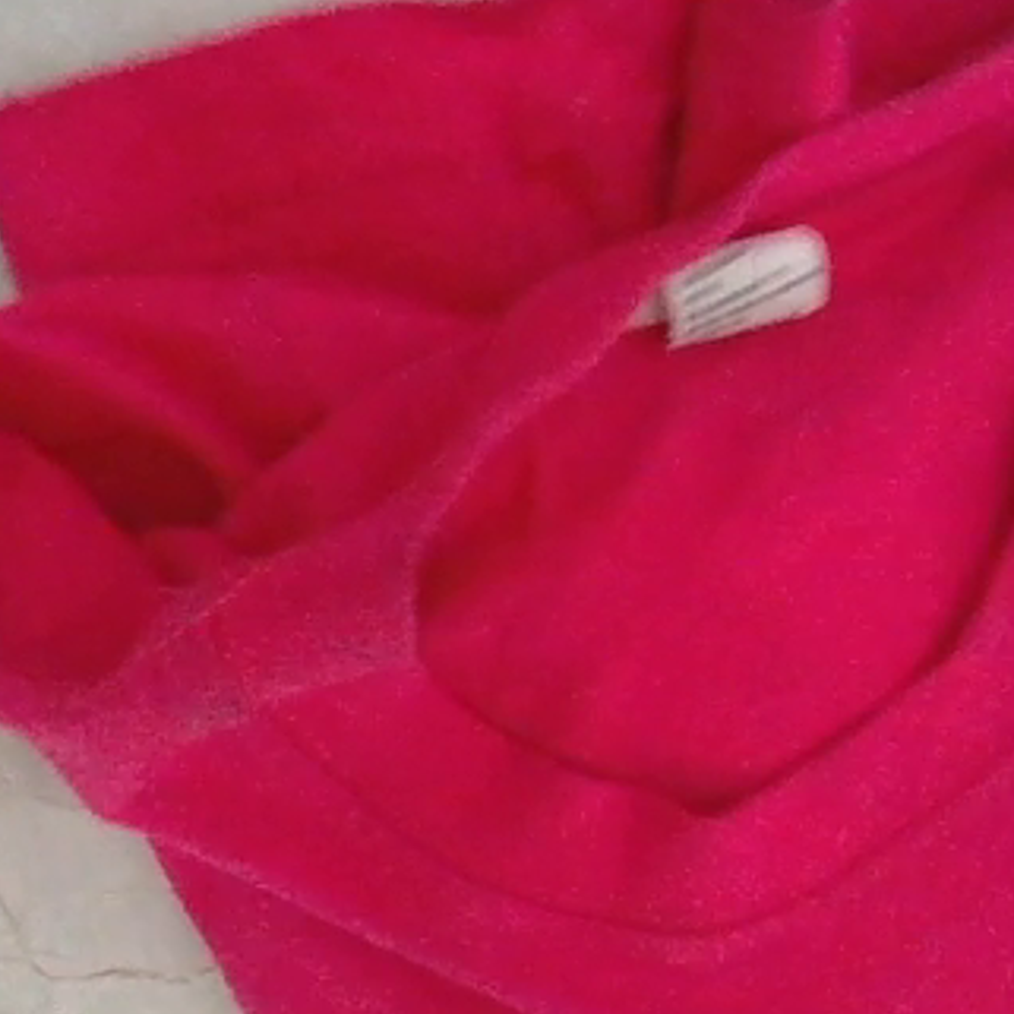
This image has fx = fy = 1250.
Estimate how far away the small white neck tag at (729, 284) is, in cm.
18.3
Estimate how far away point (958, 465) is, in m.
0.196
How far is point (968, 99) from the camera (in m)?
0.187
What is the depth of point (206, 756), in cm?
16.6
